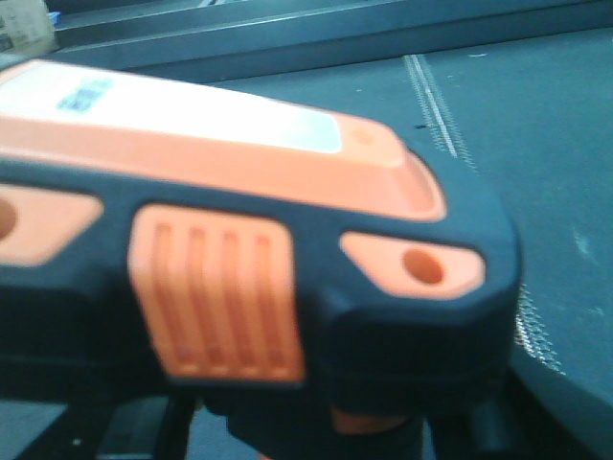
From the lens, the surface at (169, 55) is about 70 cm away.
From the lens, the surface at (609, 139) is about 47 cm away.
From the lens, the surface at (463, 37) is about 68 cm away.
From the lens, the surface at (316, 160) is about 7 cm away.
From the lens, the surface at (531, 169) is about 45 cm away.
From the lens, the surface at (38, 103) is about 7 cm away.
